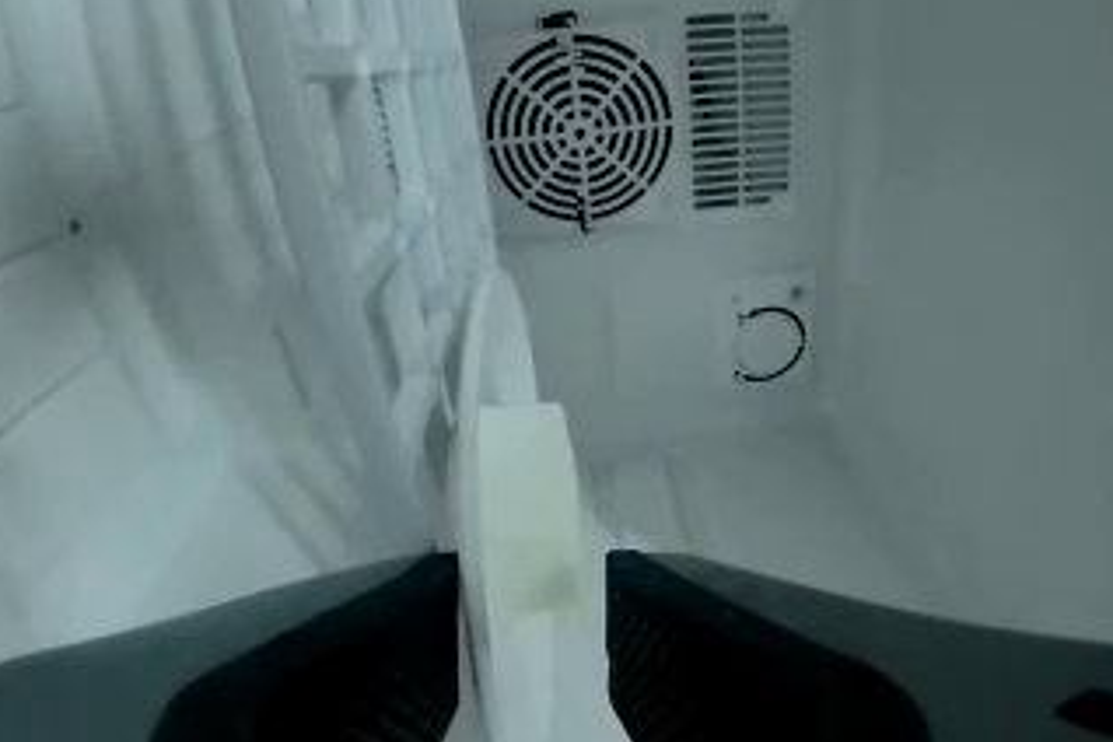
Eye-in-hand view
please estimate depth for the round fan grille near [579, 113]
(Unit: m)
Looks like 0.233 meters.

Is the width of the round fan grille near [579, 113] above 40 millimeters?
yes

